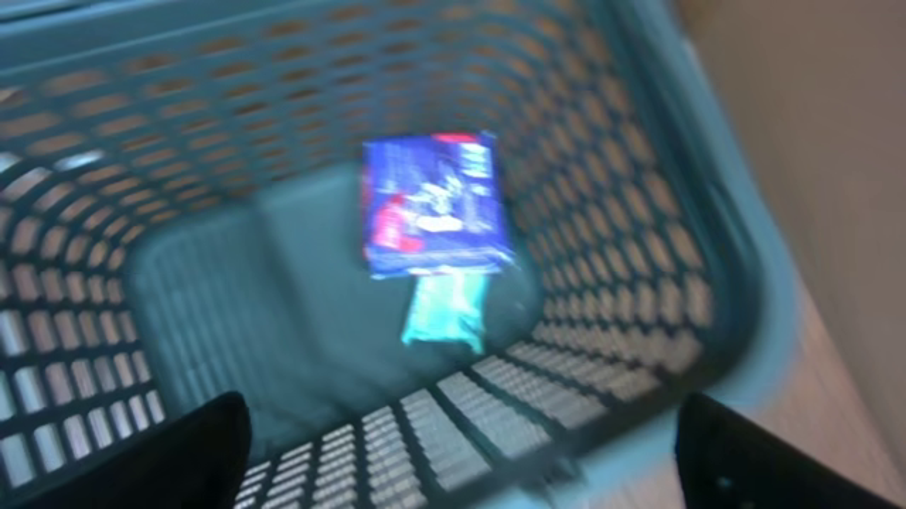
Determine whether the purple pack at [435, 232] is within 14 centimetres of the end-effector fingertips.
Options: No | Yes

No

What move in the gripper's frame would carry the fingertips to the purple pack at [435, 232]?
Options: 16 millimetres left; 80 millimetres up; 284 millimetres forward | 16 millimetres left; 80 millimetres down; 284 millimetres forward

16 millimetres left; 80 millimetres down; 284 millimetres forward

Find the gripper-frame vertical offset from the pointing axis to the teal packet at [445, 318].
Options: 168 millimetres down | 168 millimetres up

168 millimetres down

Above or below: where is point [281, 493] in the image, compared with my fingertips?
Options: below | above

below

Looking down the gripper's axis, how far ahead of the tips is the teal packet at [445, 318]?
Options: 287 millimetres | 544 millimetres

287 millimetres

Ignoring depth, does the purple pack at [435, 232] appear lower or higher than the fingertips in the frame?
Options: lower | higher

higher

